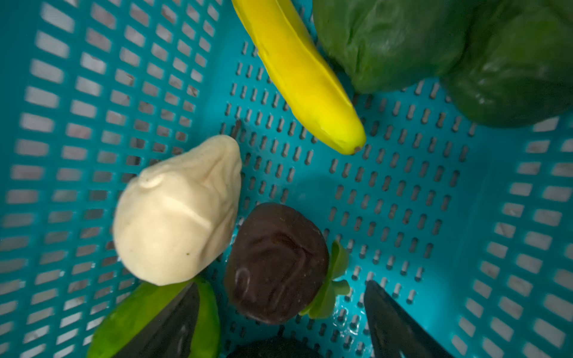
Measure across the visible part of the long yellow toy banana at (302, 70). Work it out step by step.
Actual size ≈ 3.1 cm
Edges: (276, 86), (323, 58)
Size in the image = √((323 − 276)² + (86 − 58)²) = 55 px
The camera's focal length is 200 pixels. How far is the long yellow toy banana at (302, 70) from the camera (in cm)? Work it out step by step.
Depth = focal length × actual size / size in the image = 200 × 3.1 / 55 = 11.3 cm
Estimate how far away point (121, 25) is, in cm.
10.1
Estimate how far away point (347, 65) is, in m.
0.106
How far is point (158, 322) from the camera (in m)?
0.068
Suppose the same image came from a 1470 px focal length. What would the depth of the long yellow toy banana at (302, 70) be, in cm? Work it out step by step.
Depth = focal length × actual size / size in the image = 1470 × 3.1 / 55 = 82.9 cm
